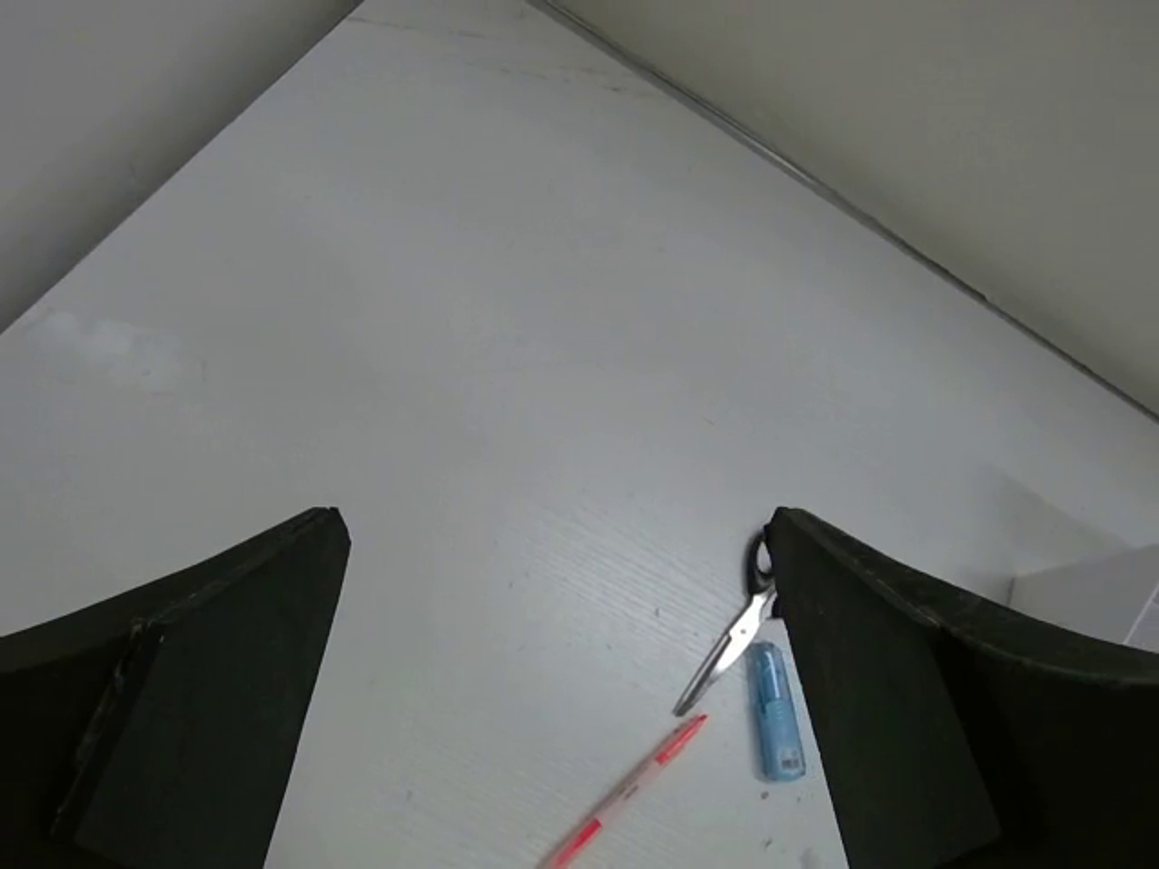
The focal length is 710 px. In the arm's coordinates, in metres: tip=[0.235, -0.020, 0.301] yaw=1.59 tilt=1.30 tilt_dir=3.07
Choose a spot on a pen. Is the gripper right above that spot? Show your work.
Pen: pixel (678, 741)
Going straight down, the gripper lands at: (416, 660)
Gap right in the picture ≈ 0.162 m
Gap up in the picture ≈ -0.043 m
Picture right, in the arm's axes = (cos(yaw), sin(yaw)) = (cos(1.59), sin(1.59)) = (-0.019, 1.000)
Picture up, in the arm's axes = (-sin(yaw), cos(yaw)) = (-1.000, -0.019)
Move = gap right · picture right + gap up · picture up = 0.162 · (-0.019, 1.000) + (-0.043) · (-1.000, -0.019) = (0.040, 0.163) m
Goal = tip + move = (0.235, -0.020) + (0.040, 0.163) = (0.275, 0.143) m
Length of the move = √(0.040² + 0.163²) = 0.168 m
Lined up (within 0.02 m)? 0.168 ≥ 0.02, so no
